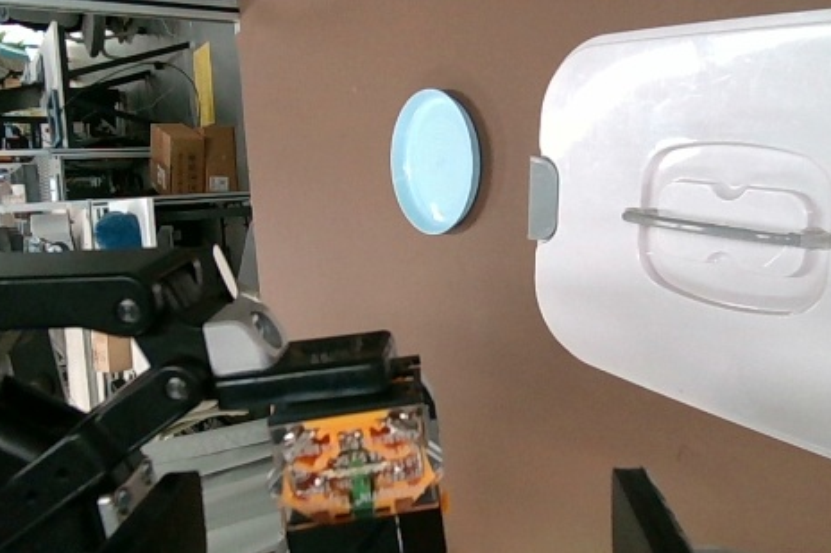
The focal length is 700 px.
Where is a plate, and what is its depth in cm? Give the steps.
Location: (436, 154)
Opposite edges: (435, 90), (435, 233)
Apparent span = 233 - 90 = 143 px
Real span ≈ 18.3 cm
Depth = focal length × real span / apparent span = 700 × 18.3 / 143 = 89.6 cm
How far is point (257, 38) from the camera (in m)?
1.370
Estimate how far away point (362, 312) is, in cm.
111.1
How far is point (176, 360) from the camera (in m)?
0.145
